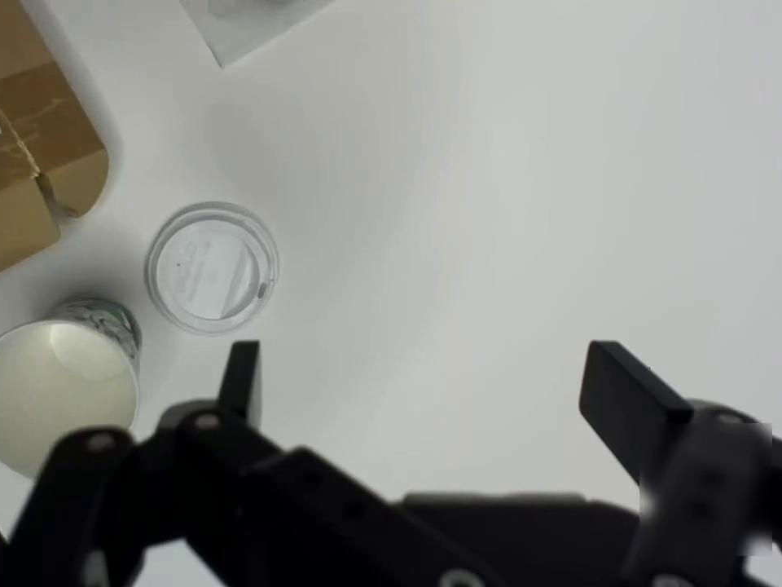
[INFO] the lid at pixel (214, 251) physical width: 8.7 cm
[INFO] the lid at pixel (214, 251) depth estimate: 40.9 cm
